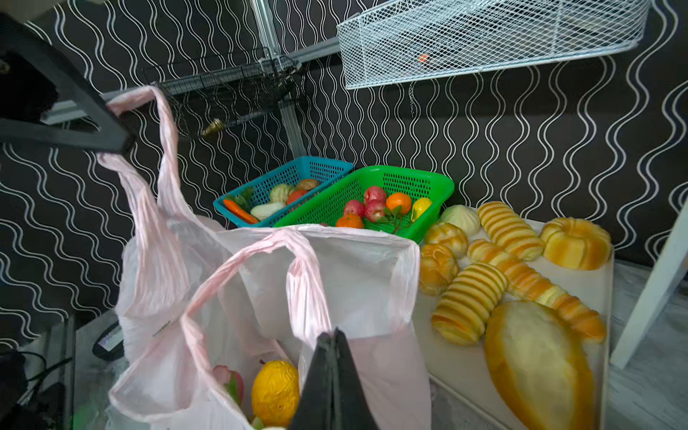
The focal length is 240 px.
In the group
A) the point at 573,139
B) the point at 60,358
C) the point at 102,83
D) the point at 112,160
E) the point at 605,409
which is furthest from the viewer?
the point at 102,83

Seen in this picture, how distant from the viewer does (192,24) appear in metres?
0.62

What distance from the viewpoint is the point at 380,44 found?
0.41 m

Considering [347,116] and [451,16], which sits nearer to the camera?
[451,16]

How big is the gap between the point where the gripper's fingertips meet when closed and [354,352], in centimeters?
4.7

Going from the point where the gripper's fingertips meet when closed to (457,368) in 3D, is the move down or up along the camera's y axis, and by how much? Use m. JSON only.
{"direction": "down", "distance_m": 0.145}

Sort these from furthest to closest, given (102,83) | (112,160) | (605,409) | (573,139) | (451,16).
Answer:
(102,83)
(573,139)
(451,16)
(605,409)
(112,160)

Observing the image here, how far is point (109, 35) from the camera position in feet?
1.69

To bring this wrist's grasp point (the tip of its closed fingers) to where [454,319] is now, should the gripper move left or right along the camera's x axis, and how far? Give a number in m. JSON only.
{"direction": "right", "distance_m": 0.170}

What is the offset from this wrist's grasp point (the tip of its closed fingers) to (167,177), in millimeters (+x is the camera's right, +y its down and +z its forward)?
(-124, -72, 89)

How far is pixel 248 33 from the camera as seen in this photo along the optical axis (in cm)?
72.2

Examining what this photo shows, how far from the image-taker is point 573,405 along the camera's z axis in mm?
229

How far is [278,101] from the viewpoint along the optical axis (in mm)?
730

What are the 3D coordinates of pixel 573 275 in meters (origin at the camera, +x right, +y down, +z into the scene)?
(0.386, 0.100, 0.382)

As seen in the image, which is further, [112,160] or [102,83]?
[102,83]

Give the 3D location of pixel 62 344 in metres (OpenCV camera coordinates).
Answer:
(-0.555, 0.265, 0.496)

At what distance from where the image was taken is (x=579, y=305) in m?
0.31

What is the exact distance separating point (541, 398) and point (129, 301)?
38.3cm

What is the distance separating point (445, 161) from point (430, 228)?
0.18m

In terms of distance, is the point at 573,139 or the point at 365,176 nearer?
the point at 573,139

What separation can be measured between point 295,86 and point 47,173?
589 mm

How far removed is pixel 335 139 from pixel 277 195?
0.26m

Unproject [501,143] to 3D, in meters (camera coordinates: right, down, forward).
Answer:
(0.333, -0.119, 0.470)

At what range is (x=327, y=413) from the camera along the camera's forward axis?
0.06 metres

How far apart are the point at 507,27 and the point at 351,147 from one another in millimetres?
494

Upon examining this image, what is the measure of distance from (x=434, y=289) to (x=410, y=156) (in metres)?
0.34

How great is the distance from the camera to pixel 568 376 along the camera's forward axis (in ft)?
0.78
